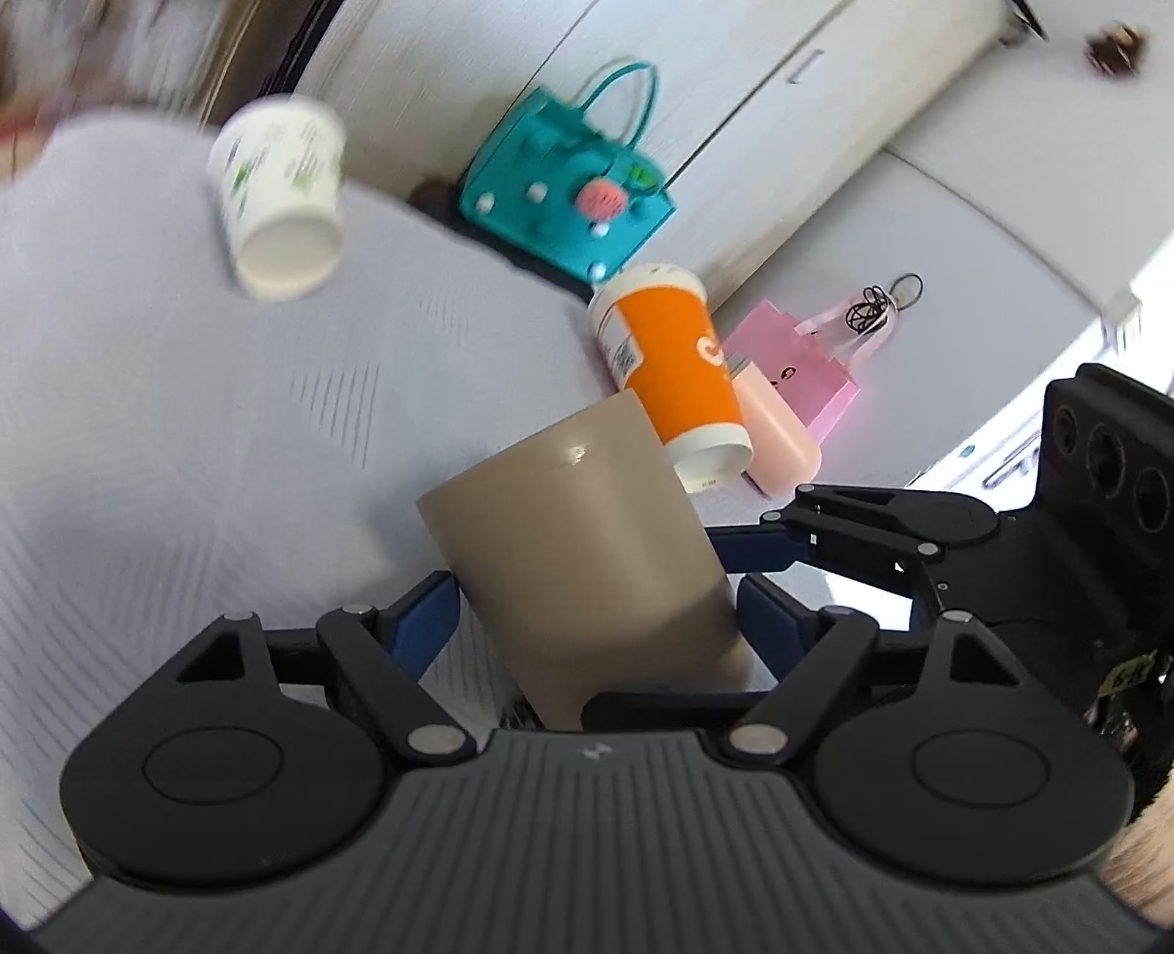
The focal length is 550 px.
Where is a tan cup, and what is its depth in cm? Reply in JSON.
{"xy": [572, 541], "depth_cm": 12.8}
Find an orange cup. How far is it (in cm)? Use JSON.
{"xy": [650, 316], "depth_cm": 33.7}
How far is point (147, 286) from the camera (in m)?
0.163
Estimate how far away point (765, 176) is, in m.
1.019
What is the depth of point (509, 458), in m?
0.126
